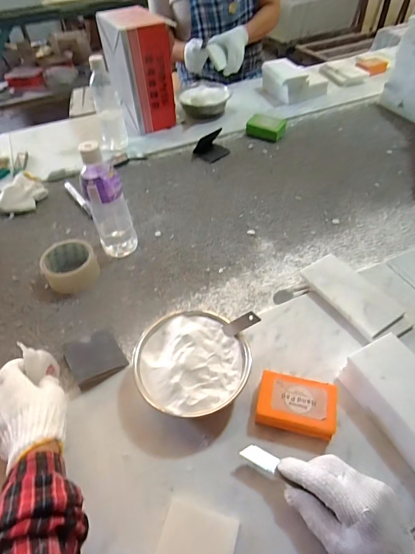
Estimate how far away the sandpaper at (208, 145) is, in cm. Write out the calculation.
Opposite edges: (221, 127), (193, 158)
Real size ≈ 10.6 cm
Apparent size = √((221 − 193)² + (158 − 127)²) = 42 px
Focal length ≈ 340 px
Distance = focal length × real size ÷ apparent size = 340 × 10.6 ÷ 42 = 85.8 cm
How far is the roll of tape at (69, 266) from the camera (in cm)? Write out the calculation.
Opposite edges: (39, 266), (99, 266)
Real size ≈ 10.5 cm
Apparent size = 99 − 39 = 60 px
Distance = focal length × real size ÷ apparent size = 340 × 10.5 ÷ 60 = 59.5 cm
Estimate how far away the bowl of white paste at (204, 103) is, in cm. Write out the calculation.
Opposite edges: (178, 97), (230, 97)
Real size ≈ 15.6 cm
Apparent size = 230 − 178 = 52 px
Distance = focal length × real size ÷ apparent size = 340 × 15.6 ÷ 52 = 102.0 cm
